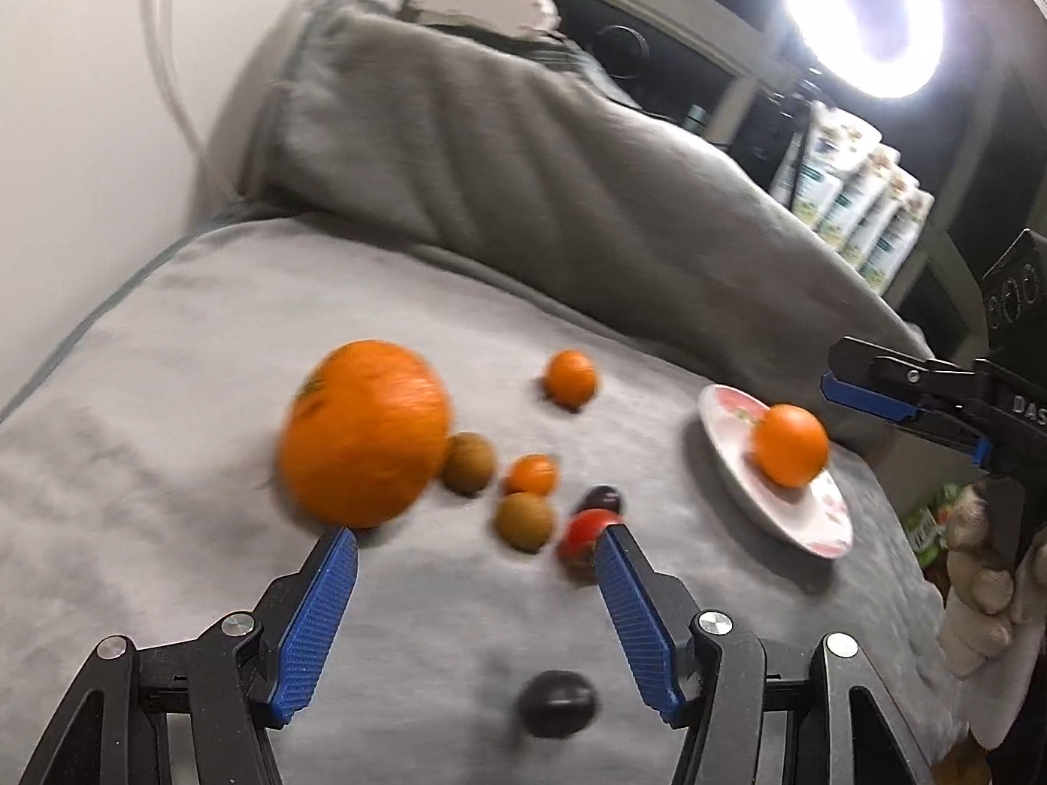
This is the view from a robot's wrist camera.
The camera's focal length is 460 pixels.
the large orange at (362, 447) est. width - 2.3 inches.
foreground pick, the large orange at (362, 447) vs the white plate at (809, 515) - The large orange.
